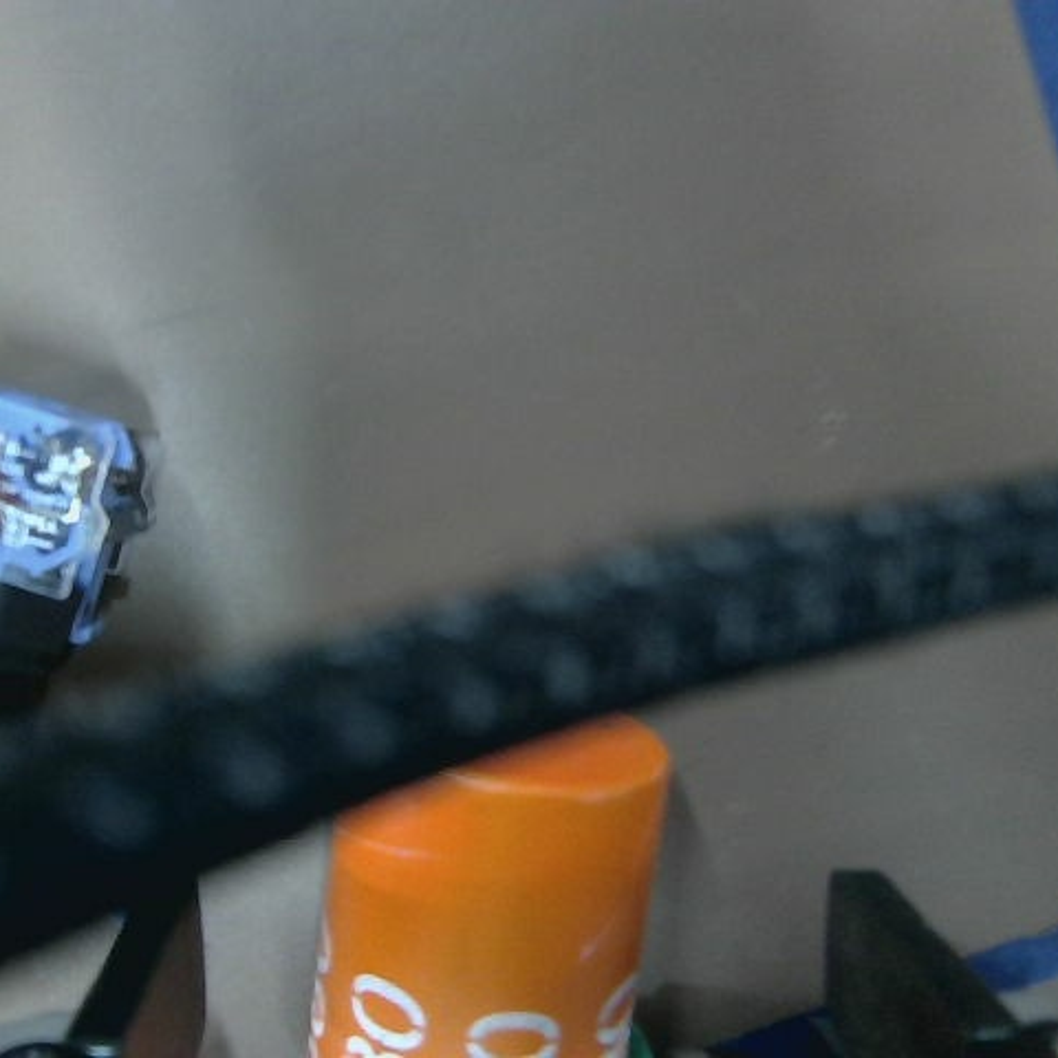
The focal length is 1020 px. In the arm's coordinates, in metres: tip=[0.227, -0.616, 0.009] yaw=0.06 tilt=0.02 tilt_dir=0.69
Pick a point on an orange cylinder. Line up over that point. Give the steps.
Orange cylinder: at (488, 887)
Going straight down, the gripper lands at: (506, 899)
Error right in the image ≈ -0.004 m
Error up in the image ≈ 0.016 m
Image right, in the arm's axes = (cos(yaw), sin(yaw)) = (cos(0.06), sin(0.06)) = (0.998, 0.060)
Image up, in the arm's axes = (-sin(yaw), cos(yaw)) = (-0.060, 0.998)
Move = error right × image right + error up × image up = -0.004 × (0.998, 0.060) + 0.016 × (-0.060, 0.998) = (-0.005, 0.016) m
Goal = tip + move = (0.227, -0.616) + (-0.005, 0.016) = (0.222, -0.600) m
Distance to move = √((-0.005)² + 0.016²) = 0.017 m
Lined up already (within 0.02 m)? 0.017 < 0.02, so yes
